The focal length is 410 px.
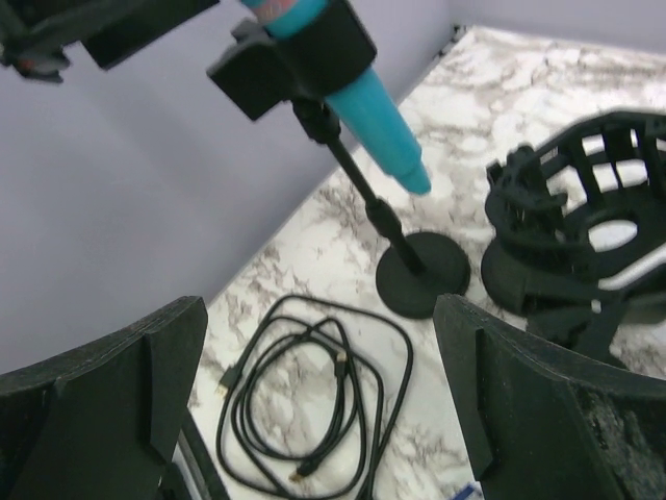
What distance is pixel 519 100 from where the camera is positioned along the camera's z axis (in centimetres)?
53.2

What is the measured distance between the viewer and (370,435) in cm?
41.9

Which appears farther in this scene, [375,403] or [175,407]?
[375,403]

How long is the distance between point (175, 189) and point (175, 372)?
0.48 metres

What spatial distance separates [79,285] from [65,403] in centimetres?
55.3

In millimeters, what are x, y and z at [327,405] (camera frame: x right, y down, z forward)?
(-10, 173, 459)

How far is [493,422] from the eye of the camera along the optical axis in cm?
9.7

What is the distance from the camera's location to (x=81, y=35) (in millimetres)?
151

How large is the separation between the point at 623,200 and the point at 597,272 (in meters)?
0.07

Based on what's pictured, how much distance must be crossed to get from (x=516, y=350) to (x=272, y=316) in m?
0.48

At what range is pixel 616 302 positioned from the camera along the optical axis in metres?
0.18

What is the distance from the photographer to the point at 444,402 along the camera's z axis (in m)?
0.40

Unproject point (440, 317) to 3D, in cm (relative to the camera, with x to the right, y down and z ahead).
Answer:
(3.7, 2.3, 14.4)

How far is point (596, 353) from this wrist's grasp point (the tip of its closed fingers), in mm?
122

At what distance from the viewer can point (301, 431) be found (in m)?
0.46

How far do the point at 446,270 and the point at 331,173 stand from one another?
0.27 meters

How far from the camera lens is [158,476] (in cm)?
11.0

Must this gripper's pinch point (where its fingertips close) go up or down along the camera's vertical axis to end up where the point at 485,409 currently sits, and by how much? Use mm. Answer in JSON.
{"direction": "down", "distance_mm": 20}

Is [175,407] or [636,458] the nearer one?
[636,458]

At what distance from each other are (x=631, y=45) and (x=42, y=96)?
2.201 ft

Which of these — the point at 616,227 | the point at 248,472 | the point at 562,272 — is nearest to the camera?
the point at 562,272

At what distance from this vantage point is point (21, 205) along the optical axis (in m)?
0.46

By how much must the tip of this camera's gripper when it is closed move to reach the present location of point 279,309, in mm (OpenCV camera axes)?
(-70, 58, 403)

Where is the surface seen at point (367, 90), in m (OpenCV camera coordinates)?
(0.018, -0.093, 0.235)

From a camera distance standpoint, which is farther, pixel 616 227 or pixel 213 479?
pixel 213 479

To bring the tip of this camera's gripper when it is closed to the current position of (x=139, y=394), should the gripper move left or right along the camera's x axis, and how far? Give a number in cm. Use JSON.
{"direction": "left", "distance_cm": 4.2}

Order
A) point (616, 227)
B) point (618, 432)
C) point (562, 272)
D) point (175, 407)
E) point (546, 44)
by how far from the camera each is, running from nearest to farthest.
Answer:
point (618, 432) → point (175, 407) → point (562, 272) → point (616, 227) → point (546, 44)
